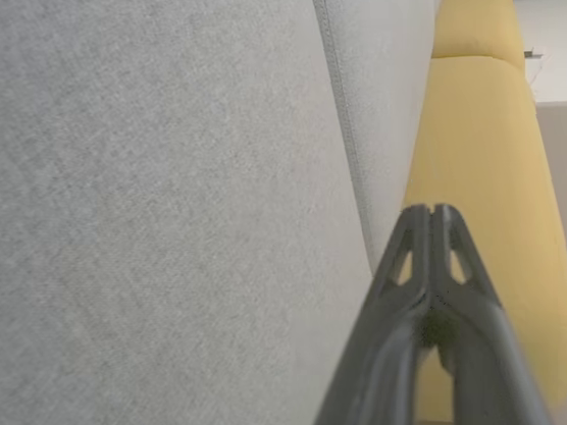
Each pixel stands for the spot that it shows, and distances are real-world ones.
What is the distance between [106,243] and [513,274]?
0.759 m

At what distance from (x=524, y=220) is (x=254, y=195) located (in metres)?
0.780

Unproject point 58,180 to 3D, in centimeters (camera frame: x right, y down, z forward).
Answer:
(-6.5, -1.0, 17.2)

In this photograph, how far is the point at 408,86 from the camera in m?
0.894

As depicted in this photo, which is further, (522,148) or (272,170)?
(522,148)

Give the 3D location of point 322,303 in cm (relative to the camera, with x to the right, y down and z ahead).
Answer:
(2.9, 6.5, 37.1)

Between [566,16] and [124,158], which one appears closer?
[124,158]

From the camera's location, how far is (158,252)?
21.3cm

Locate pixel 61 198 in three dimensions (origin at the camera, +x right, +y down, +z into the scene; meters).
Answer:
(-0.065, -0.005, 0.173)

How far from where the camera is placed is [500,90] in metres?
1.325

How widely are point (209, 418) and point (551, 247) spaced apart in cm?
80.1

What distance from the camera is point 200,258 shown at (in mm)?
236

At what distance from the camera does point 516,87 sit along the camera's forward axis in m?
1.359

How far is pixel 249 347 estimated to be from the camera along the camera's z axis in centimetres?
27.5

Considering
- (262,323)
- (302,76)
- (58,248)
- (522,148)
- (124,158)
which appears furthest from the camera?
(522,148)

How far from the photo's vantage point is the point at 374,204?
741 mm

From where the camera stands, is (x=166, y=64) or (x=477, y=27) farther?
(x=477, y=27)

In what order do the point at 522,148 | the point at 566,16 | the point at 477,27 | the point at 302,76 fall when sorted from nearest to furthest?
the point at 302,76
the point at 522,148
the point at 477,27
the point at 566,16

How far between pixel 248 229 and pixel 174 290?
6.1 centimetres

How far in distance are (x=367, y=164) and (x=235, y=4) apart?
1.496 ft

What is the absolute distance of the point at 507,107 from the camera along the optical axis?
124.4 cm

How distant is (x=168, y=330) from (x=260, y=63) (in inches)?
5.92

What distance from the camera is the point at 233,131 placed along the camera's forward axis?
0.260m
